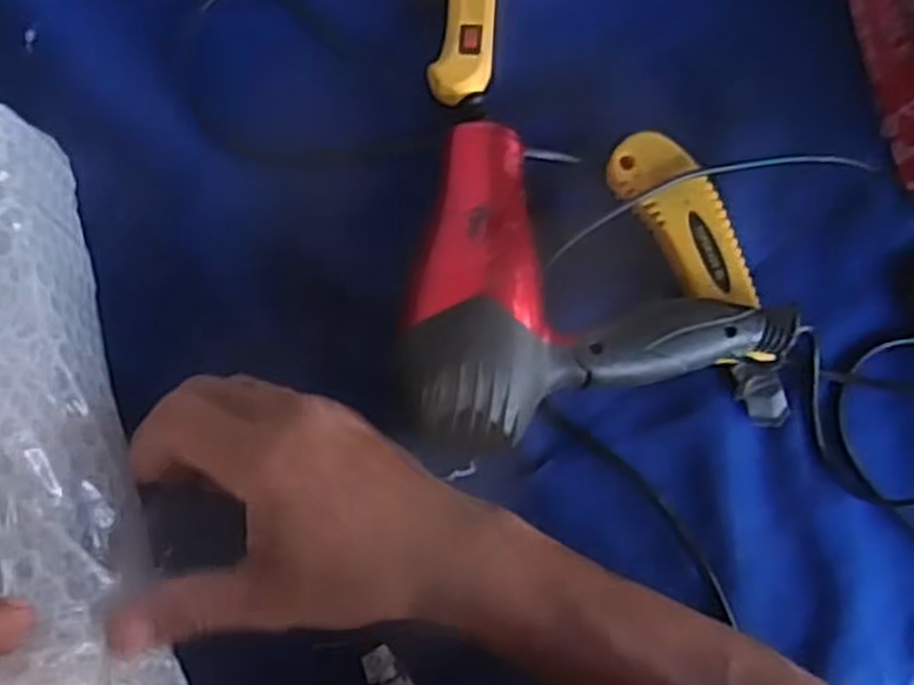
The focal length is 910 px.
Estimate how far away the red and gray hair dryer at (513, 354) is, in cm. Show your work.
Opposite edges: (404, 319), (796, 319)
True size ≈ 17.6 cm
Size in pixels = 796 - 404 = 392 px
Distance from the camera = focal length × true size / size in pixels = 910 × 17.6 / 392 = 40.9 cm
